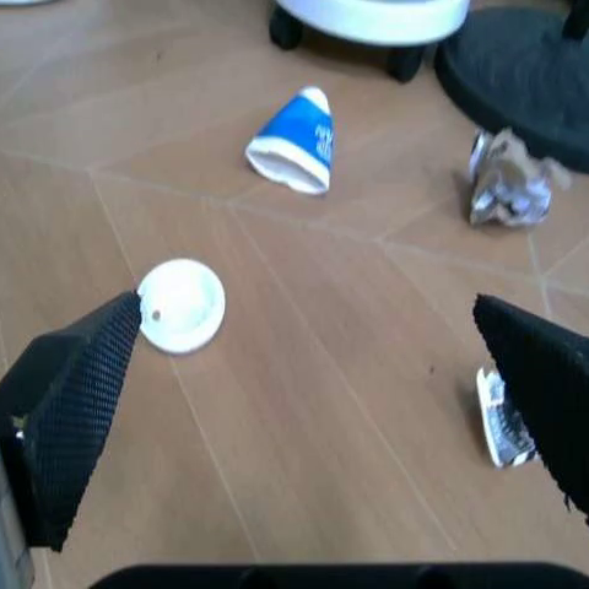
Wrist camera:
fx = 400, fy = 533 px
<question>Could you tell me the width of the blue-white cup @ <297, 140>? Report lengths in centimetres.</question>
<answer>Around 12.0cm.</answer>
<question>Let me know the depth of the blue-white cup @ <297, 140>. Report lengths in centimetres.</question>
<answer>Around 54.2cm.</answer>
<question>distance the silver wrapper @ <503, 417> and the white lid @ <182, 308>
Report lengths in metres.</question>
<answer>Around 0.331m.</answer>
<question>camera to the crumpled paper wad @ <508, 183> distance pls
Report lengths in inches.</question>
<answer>Around 19.3in.</answer>
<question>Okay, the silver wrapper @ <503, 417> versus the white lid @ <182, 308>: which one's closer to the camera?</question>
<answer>The silver wrapper.</answer>
